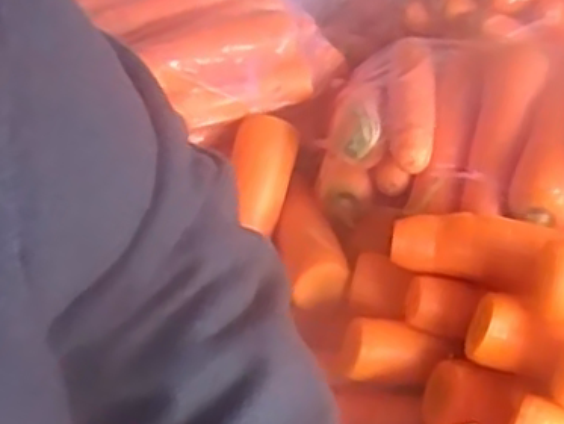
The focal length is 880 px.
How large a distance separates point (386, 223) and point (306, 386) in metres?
0.377

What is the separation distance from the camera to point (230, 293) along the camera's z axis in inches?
14.51

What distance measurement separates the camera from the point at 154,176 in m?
0.345

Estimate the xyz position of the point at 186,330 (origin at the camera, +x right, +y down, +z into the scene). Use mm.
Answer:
(-36, 45, 361)

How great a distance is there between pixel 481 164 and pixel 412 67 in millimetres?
137

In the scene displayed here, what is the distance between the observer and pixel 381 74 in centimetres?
79.4

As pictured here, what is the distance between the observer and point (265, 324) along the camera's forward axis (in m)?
0.368

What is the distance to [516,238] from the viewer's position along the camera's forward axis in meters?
0.627

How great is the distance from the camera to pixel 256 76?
75.5 centimetres

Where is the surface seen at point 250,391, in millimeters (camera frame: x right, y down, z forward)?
(-11, 67, 349)

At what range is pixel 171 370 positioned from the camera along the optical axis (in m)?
0.354

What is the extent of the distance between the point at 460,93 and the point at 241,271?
1.481 feet

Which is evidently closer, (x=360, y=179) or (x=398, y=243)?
(x=398, y=243)

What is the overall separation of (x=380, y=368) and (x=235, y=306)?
0.306 metres

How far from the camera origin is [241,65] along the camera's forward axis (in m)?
0.713

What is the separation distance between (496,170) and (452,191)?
4.0 centimetres

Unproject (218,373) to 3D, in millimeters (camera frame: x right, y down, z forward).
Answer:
(-23, 61, 353)

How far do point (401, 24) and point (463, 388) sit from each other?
47.2 cm

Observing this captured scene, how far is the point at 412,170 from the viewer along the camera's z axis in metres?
0.709
